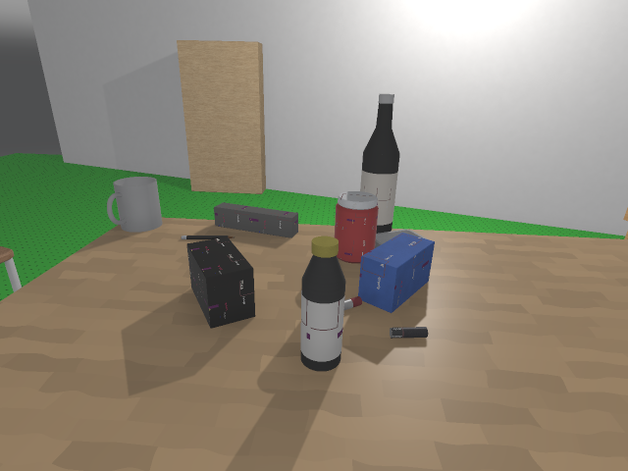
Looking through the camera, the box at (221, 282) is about 51 centimeters away.
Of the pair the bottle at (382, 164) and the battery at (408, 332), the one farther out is the bottle.
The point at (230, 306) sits 53 centimeters from the camera.
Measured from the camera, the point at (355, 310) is 58 centimeters away.
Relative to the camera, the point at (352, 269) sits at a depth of 71 centimeters.
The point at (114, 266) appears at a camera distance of 70 centimeters.
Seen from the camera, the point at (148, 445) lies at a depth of 36 centimeters.
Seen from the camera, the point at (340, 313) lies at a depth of 44 centimeters.
